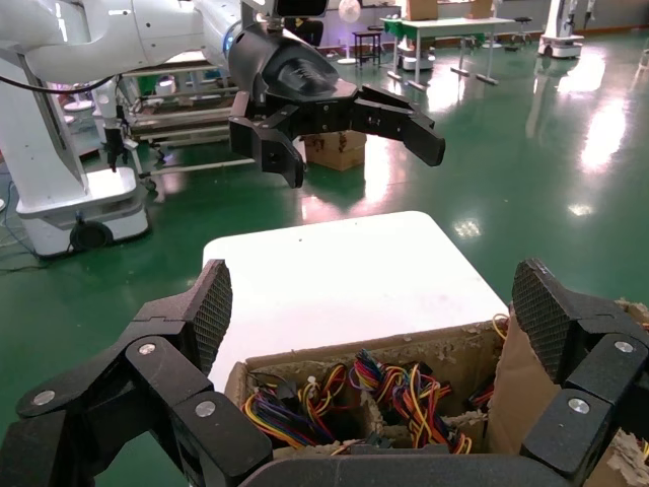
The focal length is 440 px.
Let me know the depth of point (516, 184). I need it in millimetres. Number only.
2542

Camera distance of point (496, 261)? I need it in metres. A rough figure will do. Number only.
1.93

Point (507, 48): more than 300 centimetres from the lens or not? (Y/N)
Y.

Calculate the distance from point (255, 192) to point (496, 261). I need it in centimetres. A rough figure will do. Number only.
141

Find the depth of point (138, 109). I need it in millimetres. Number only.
3058

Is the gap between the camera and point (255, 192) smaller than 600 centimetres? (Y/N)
Y.

